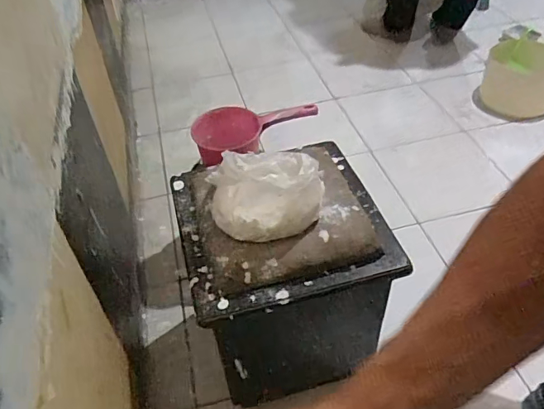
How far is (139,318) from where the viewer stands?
38.22 inches

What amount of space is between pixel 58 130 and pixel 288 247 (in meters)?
0.355

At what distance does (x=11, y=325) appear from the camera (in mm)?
372

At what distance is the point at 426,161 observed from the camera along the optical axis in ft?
4.456

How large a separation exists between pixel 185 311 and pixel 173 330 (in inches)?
1.86

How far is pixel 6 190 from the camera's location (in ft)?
1.361

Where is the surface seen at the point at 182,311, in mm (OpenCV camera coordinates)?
(-192, 228, 999)

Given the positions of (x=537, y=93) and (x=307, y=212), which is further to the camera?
(x=537, y=93)

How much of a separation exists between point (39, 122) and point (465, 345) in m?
0.534

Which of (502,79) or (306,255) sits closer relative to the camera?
(306,255)

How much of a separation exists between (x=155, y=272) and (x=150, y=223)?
15.5 cm

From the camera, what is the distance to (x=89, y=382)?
1.748ft

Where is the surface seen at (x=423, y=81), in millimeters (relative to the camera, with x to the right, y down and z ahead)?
(501, -406, 1542)

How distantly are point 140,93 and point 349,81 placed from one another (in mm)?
747

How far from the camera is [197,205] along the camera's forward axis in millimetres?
707

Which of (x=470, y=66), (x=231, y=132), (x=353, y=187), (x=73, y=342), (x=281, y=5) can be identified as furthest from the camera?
(x=281, y=5)

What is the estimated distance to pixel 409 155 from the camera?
1358 mm

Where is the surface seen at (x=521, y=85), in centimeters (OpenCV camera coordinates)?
(76.5, -36.5, 144.0)

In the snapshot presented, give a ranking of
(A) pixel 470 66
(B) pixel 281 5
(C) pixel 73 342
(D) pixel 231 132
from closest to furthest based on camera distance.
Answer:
(C) pixel 73 342, (D) pixel 231 132, (A) pixel 470 66, (B) pixel 281 5

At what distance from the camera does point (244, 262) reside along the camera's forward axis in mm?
599

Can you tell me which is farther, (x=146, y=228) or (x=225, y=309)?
(x=146, y=228)

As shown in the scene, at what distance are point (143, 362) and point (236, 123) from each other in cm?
52.5

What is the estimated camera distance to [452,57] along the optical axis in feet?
6.239
